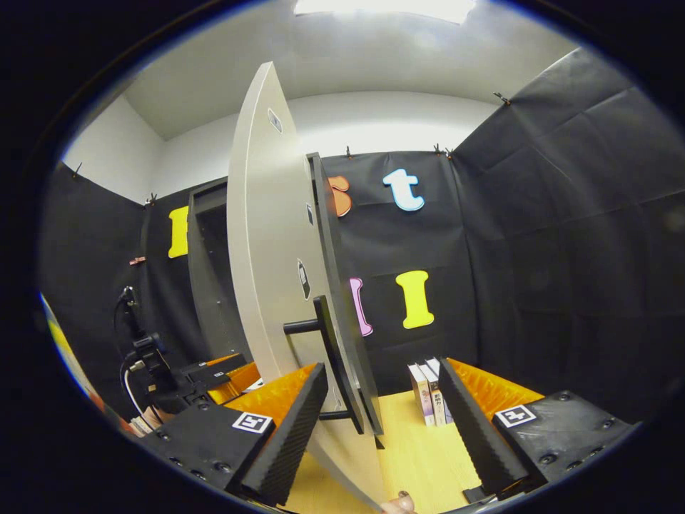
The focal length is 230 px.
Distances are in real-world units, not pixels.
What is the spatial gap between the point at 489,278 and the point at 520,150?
699mm

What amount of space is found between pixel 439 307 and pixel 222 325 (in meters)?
0.978

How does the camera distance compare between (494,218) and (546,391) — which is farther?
(494,218)

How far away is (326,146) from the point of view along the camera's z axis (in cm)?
137.3

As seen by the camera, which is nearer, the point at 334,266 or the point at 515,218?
the point at 334,266

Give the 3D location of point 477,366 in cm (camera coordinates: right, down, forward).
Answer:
(71.8, 69.0, 96.4)

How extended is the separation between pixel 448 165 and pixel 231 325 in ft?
4.981

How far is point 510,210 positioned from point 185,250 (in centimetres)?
162.9

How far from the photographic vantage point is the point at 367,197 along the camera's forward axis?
1215 mm

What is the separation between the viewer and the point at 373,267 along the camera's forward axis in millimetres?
1127

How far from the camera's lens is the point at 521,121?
1.856 ft

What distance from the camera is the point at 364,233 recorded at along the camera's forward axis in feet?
3.822

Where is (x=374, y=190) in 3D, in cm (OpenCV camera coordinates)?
(16.9, -42.5, 122.8)

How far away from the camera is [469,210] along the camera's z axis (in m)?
1.088

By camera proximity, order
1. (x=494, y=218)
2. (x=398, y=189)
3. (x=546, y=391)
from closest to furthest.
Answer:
(x=546, y=391)
(x=494, y=218)
(x=398, y=189)

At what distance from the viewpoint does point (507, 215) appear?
79.5 centimetres

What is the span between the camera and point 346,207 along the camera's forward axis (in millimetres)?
1191

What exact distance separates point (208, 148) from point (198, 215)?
4.355 ft

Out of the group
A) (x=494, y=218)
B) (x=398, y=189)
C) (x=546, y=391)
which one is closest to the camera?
(x=546, y=391)

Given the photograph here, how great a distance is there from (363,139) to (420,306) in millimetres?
1266

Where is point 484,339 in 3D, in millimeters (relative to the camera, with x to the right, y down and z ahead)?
(715, 487, 946)

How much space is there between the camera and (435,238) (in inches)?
45.08

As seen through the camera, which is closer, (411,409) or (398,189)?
(411,409)
